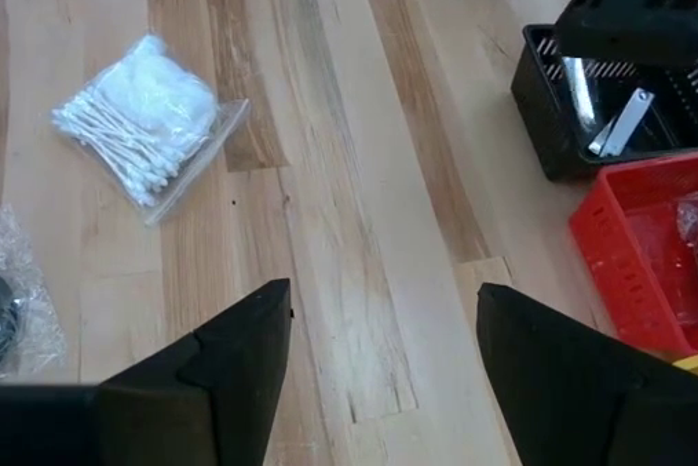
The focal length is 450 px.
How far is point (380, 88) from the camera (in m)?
0.34
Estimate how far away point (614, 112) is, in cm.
36.1
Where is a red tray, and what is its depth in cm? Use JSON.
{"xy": [639, 258], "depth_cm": 24.8}
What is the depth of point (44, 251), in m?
0.25
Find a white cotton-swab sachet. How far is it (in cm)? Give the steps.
Location: (146, 119)
Edge pixels: (108, 67), (203, 168)
Apparent size = √((203 - 108)² + (168 - 67)²) = 139 px
Real size ≈ 8.7 cm
Depth = focal length × real size / apparent size = 450 × 8.7 / 139 = 28.2 cm
